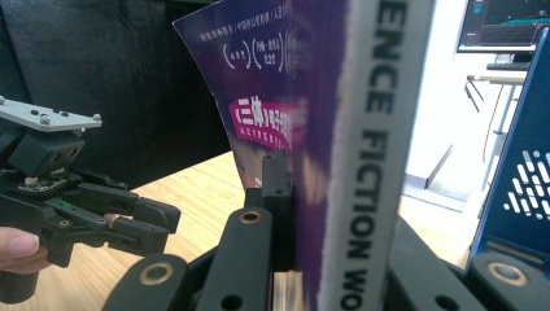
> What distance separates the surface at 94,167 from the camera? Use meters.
1.139 m
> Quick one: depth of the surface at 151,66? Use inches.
47.3 in
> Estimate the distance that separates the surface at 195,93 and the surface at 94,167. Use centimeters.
56.0 cm
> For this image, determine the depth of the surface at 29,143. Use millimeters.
197 mm
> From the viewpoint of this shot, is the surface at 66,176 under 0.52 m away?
Yep
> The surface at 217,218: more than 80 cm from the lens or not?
Nope
